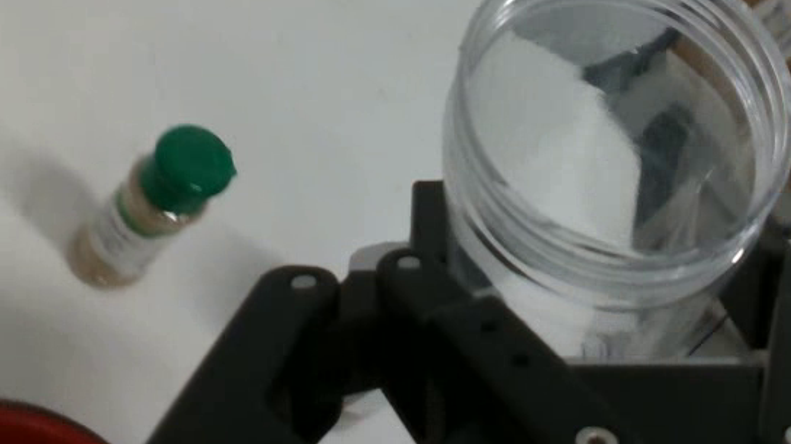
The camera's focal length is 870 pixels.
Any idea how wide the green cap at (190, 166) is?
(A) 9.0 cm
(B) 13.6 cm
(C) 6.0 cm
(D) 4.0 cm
(D) 4.0 cm
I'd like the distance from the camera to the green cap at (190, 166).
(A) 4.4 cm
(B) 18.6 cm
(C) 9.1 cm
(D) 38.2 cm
(D) 38.2 cm
